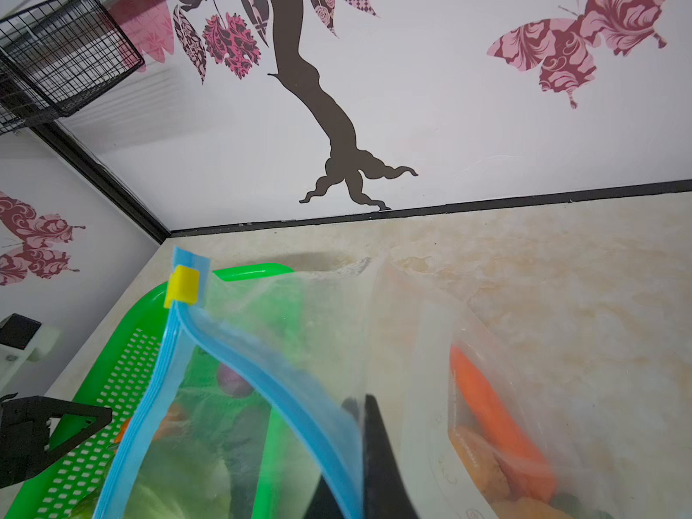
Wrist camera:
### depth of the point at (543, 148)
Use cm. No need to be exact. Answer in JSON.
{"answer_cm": 42}

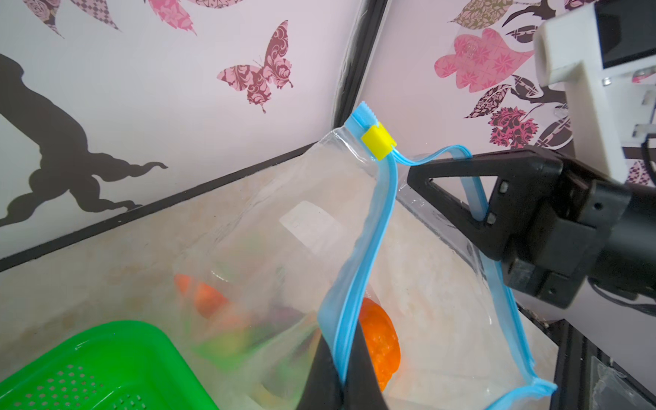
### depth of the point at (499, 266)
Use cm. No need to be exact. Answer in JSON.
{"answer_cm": 17}

